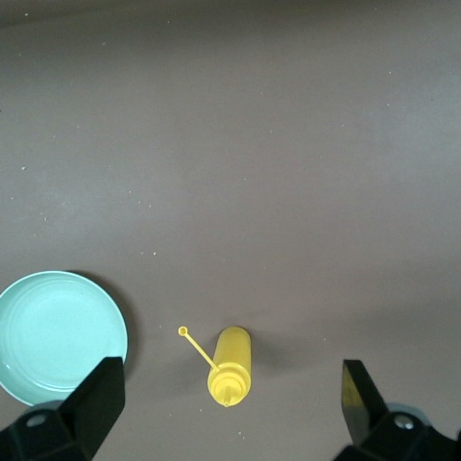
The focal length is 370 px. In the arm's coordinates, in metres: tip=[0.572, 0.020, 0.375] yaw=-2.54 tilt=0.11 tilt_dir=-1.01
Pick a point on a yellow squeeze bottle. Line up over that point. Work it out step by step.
Yellow squeeze bottle: at (230, 367)
Spot straight below the gripper: (251, 270)
Gap right in the picture ~ -0.021 m
Gap up in the picture ~ -0.092 m
Picture right, in the arm's axes = (cos(yaw), sin(yaw)) = (cos(-2.54), sin(-2.54)) = (-0.824, -0.566)
Picture up, in the arm's axes = (-sin(yaw), cos(yaw)) = (0.566, -0.824)
Move = gap right * picture right + gap up * picture up = -0.021 * (-0.824, -0.566) + (-0.092) * (0.566, -0.824) = (-0.035, 0.088) m
New position = tip + move = (0.572, 0.020) + (-0.035, 0.088) = (0.537, 0.108) m
Distance to move = sqrt((-0.035)**2 + 0.088**2) = 0.095 m
Lined up to begin with (within 0.02 m)? 0.095 >= 0.02, so no
